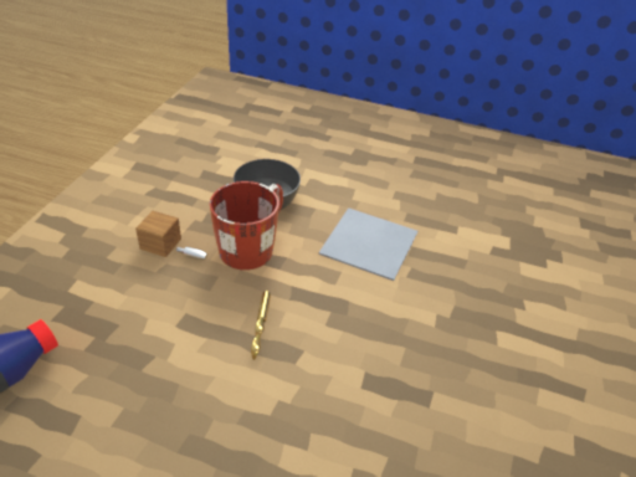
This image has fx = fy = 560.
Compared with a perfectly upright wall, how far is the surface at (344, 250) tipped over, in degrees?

90

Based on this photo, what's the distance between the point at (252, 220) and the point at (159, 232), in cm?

10.9

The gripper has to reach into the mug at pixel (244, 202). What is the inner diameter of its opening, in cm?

7.1

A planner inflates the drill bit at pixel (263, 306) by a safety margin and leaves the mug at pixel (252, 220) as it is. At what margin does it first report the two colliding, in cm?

4.1

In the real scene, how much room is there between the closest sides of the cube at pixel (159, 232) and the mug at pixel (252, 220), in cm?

4.4

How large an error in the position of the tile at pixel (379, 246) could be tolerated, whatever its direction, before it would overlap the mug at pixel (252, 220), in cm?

5.3

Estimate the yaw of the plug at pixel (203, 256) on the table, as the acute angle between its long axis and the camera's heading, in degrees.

77

